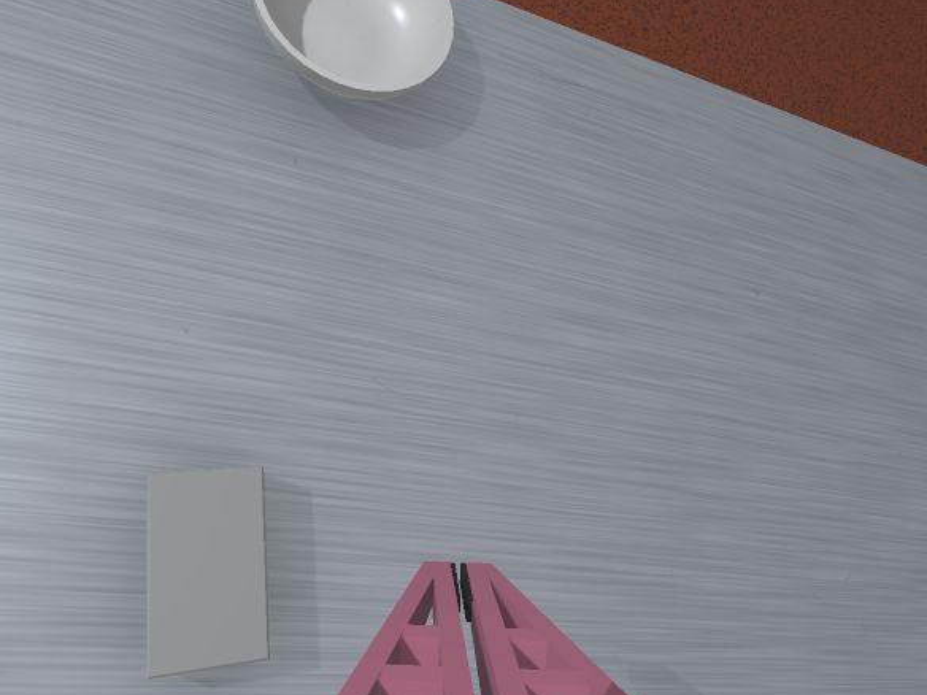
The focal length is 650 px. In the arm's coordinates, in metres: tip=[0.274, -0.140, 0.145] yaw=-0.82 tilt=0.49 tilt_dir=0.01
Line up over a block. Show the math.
Block: pixel (205, 570)
Going straight down, the gripper lands at: (309, 548)
Offset right in the picture: about -0.037 m
Offset up in the picture: about -0.007 m
Picture right, in the arm's axes = (cos(yaw), sin(yaw)) = (cos(-0.82), sin(-0.82)) = (0.682, -0.731)
Picture up, in the arm's axes = (-sin(yaw), cos(yaw)) = (0.731, 0.682)
Move = offset right * picture right + offset up * picture up = -0.037 * (0.682, -0.731) + (-0.007) * (0.731, 0.682) = (-0.030, 0.022) m
New position = tip + move = (0.274, -0.140) + (-0.030, 0.022) = (0.244, -0.118) m
Length of the move = sqrt((-0.030)^2 + 0.022^2) = 0.037 m
Lined up to begin with (within 0.02 m)? 0.037 >= 0.02, so no
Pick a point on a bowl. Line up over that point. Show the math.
Bowl: pixel (357, 32)
Going straight down, the gripper lands at: (309, 548)
Offset right in the picture: about 0.004 m
Offset up in the picture: about 0.222 m
Picture right, in the arm's axes = (cos(yaw), sin(yaw)) = (cos(-0.82), sin(-0.82)) = (0.682, -0.731)
Picture up, in the arm's axes = (-sin(yaw), cos(yaw)) = (0.731, 0.682)
Move = offset right * picture right + offset up * picture up = 0.004 * (0.682, -0.731) + 0.222 * (0.731, 0.682) = (0.165, 0.148) m
New position = tip + move = (0.274, -0.140) + (0.165, 0.148) = (0.439, 0.008) m
Length of the move = sqrt(0.165^2 + 0.148^2) = 0.222 m
Lined up to begin with (within 0.02 m)? 0.222 >= 0.02, so no
